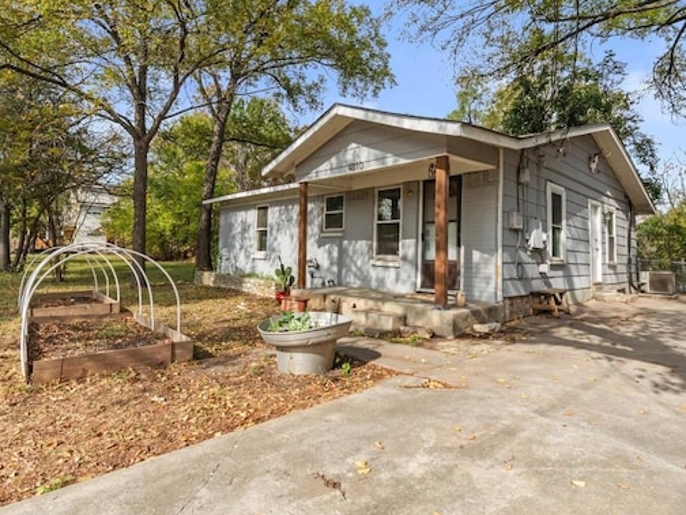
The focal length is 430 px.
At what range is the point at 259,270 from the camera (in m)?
12.4

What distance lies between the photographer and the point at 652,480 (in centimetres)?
238

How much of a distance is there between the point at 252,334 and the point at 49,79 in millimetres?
7700

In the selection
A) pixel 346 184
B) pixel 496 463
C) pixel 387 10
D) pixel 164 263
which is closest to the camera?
pixel 496 463

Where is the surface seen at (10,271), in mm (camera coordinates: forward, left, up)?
(16486, 12387, -521)

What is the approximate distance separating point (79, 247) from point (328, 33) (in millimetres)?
9280

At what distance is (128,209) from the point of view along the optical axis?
67.6 ft

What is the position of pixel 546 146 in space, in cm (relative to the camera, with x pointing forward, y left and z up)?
(791, -388, 212)

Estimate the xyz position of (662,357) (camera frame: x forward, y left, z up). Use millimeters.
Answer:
(5006, -3870, -1211)

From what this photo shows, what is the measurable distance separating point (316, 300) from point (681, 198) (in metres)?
21.9

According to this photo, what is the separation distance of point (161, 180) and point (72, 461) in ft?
57.4

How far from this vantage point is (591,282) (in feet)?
34.0

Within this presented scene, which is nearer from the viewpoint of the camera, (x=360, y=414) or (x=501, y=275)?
(x=360, y=414)

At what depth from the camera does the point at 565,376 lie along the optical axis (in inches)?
171

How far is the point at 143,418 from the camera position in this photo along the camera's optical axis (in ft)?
11.5

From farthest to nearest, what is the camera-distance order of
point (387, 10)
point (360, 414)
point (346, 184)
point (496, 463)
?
point (346, 184) → point (387, 10) → point (360, 414) → point (496, 463)

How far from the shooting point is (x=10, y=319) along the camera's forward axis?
7.69 metres

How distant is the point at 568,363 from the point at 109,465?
460cm

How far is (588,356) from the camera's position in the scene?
16.9ft

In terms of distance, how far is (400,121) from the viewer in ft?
22.0

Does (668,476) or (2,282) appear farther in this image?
(2,282)

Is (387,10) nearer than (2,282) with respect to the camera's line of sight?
Yes

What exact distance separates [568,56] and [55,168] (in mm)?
13995
